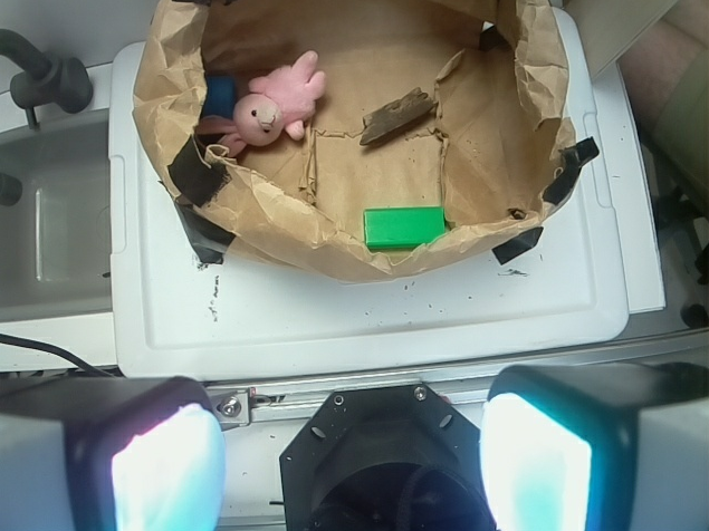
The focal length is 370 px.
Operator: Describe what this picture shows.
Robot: A robot gripper is positioned near an open brown paper bag that lies on a white plastic surface beside a sink and holds a few small objects, including a plush toy.
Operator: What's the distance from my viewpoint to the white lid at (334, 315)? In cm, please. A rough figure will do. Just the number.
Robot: 29
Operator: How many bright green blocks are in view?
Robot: There is one bright green block.
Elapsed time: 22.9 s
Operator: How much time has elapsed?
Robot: The elapsed time is 22.9 seconds.
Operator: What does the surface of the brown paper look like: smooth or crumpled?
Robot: The brown paper looks crumpled and creased.
